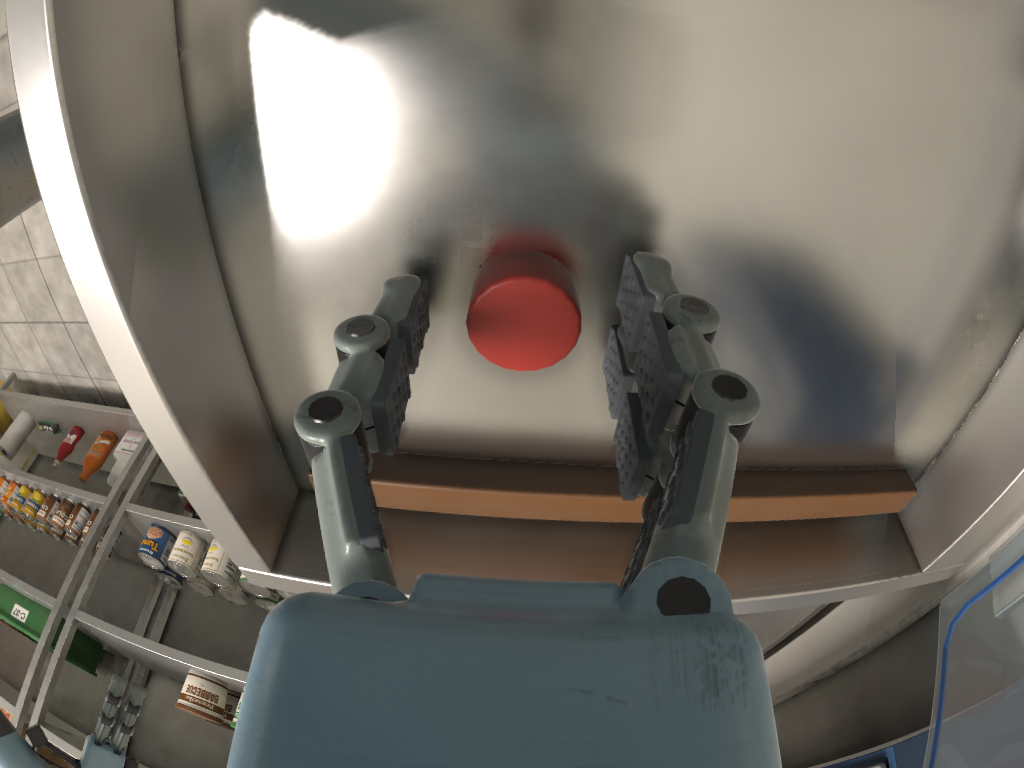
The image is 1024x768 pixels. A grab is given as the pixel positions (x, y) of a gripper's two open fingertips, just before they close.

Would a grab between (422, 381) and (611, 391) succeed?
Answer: No

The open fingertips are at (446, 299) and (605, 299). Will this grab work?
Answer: Yes

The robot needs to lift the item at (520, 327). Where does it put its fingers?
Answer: [[437, 301], [613, 306]]

